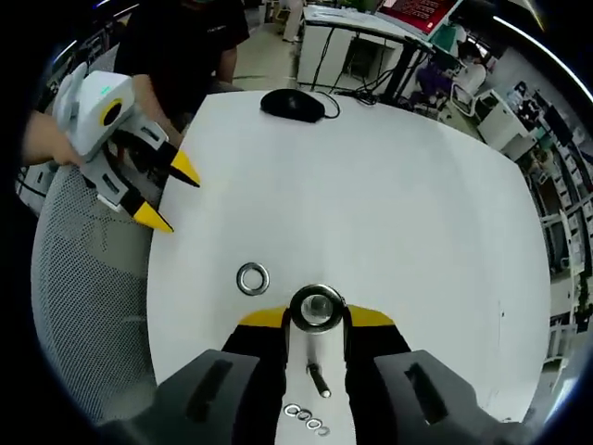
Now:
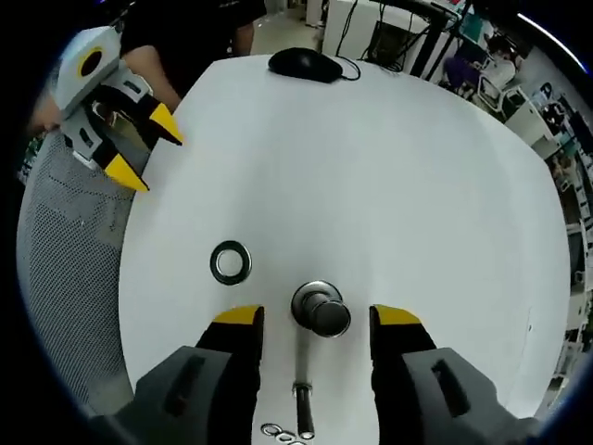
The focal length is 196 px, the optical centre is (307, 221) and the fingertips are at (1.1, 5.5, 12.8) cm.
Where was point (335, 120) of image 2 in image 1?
[322, 161]
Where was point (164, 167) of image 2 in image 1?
[181, 204]
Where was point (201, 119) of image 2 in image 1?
[207, 157]
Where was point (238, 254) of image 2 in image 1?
[258, 272]
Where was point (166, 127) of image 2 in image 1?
[185, 172]
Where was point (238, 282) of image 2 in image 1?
[260, 293]
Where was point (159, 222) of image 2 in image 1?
[184, 253]
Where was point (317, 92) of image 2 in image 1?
[305, 132]
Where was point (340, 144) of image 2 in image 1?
[327, 181]
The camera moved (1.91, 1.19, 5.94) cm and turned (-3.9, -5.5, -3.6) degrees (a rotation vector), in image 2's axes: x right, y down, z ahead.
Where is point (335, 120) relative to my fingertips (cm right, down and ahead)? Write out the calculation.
In image 1: (322, 161)
Lens distortion: too large to triangulate
Estimated depth ≈ 20.0 cm
Right of the camera ≈ 3.2 cm
Down from the camera ≈ -11.5 cm
From the fingertips = (right, down, depth) - fingertips = (3.2, -11.5, 20.0) - (1.1, 5.5, 12.8) = (2.1, -17.0, 7.2) cm
Would the fingertips close on that exact spot? no
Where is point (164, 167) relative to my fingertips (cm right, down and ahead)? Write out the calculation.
In image 1: (181, 204)
Lens distortion: too large to triangulate
Estimated depth ≈ 17.2 cm
Right of the camera ≈ -16.2 cm
Down from the camera ≈ -6.2 cm
From the fingertips = (right, down, depth) - fingertips = (-16.2, -6.2, 17.2) - (1.1, 5.5, 12.8) = (-17.3, -11.7, 4.4) cm
Would the fingertips close on that exact spot? no
